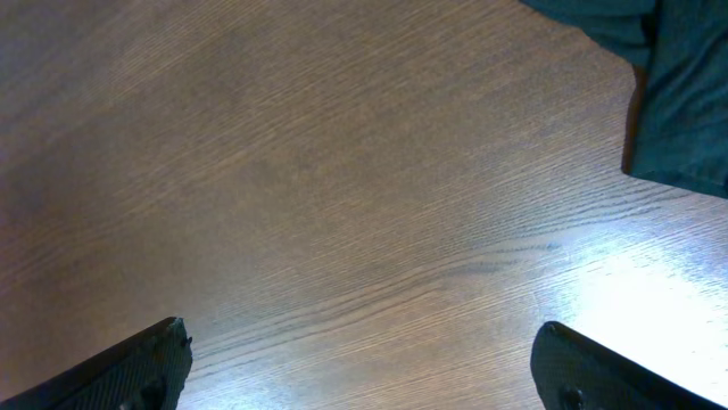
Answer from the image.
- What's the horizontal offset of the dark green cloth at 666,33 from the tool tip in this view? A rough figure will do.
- right: 8 in
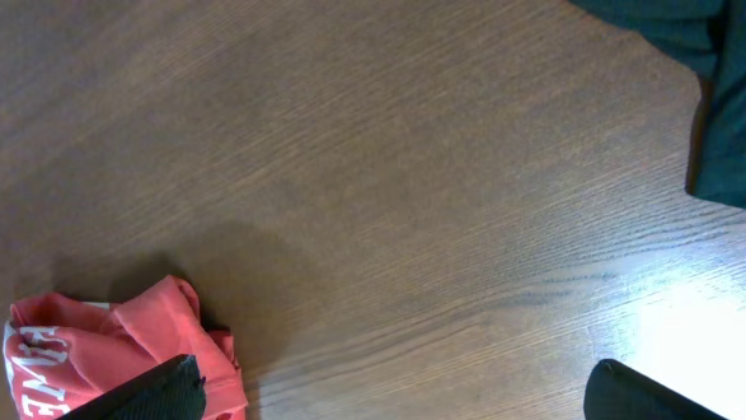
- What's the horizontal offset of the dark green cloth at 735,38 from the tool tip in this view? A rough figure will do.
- right: 8 in
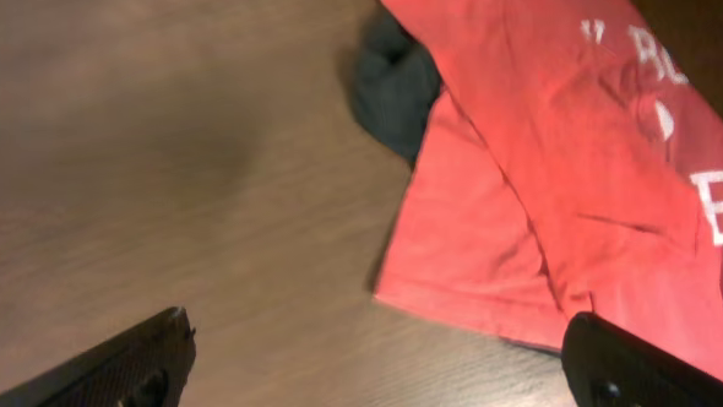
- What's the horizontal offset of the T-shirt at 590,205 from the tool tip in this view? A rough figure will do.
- right: 6 in
